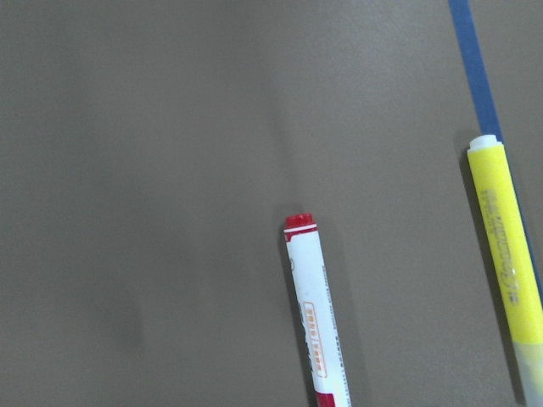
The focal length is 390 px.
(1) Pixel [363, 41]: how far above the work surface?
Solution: 0.0 centimetres
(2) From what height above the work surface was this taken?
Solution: 18.3 centimetres
